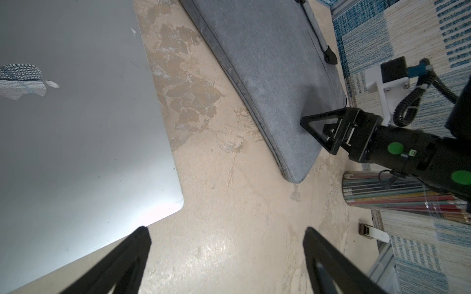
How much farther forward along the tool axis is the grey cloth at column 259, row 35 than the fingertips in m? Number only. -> 0.244
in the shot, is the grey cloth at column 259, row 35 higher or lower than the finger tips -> Higher.
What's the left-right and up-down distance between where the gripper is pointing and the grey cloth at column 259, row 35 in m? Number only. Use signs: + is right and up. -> +0.046, +0.114
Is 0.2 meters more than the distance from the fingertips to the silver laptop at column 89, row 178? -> Yep.
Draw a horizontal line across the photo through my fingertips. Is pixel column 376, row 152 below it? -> Nope.
